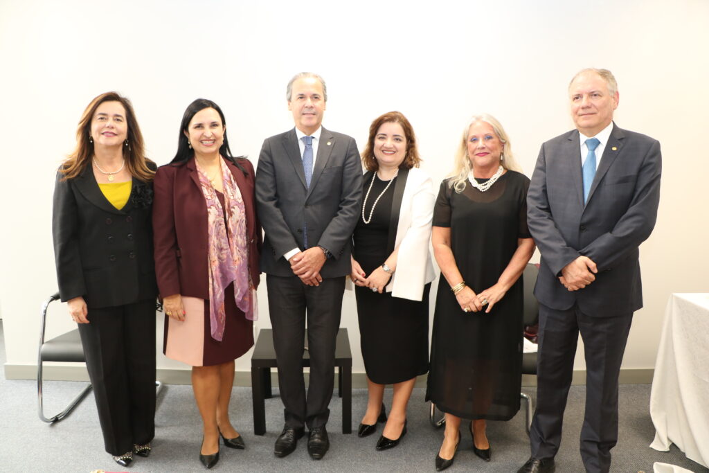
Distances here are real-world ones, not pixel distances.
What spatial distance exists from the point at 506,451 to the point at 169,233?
223cm

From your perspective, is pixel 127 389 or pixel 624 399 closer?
pixel 127 389

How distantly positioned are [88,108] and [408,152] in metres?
1.64

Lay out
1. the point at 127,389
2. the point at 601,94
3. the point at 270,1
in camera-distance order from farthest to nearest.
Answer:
the point at 270,1, the point at 127,389, the point at 601,94

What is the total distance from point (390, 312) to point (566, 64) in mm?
2146

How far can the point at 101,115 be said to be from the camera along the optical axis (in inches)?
87.6

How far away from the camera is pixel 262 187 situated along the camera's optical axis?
2.42m

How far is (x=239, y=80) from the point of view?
10.4ft

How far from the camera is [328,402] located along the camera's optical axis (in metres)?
2.54

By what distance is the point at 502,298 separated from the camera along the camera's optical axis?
7.52ft

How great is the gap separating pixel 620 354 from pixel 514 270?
628mm

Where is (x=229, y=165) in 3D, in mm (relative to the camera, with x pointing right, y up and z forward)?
(-670, 378, 2428)

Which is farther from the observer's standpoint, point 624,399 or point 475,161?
point 624,399

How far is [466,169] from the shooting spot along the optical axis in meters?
2.38

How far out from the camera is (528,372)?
8.55 feet

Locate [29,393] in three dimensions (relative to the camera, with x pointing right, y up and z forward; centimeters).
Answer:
(-238, -114, 331)

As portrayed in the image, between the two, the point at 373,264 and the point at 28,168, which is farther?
the point at 28,168

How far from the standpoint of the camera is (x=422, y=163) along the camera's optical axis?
3.25 meters

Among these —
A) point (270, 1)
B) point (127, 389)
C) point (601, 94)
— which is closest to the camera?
point (601, 94)

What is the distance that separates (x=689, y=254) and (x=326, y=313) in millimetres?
2803

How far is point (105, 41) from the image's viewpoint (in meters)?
3.14

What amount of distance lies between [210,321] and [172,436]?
37.7 inches

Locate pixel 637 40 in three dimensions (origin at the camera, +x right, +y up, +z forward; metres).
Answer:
(1.94, 1.34, 3.11)
